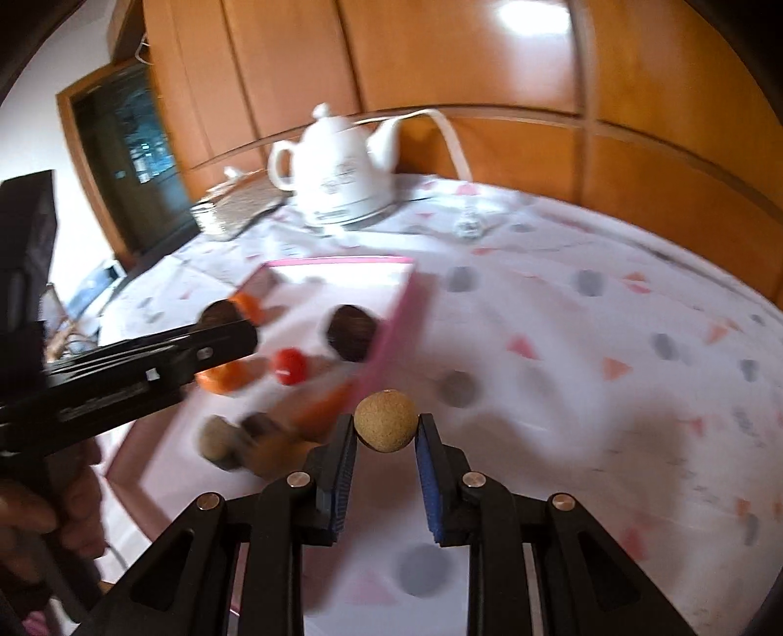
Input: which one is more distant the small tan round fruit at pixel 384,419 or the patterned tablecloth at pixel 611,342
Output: patterned tablecloth
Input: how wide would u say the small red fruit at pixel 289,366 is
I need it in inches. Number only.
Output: 1.2
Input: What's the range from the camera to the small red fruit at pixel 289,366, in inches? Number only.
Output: 8.4
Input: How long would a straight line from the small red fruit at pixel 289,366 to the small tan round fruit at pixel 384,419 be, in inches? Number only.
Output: 5.0
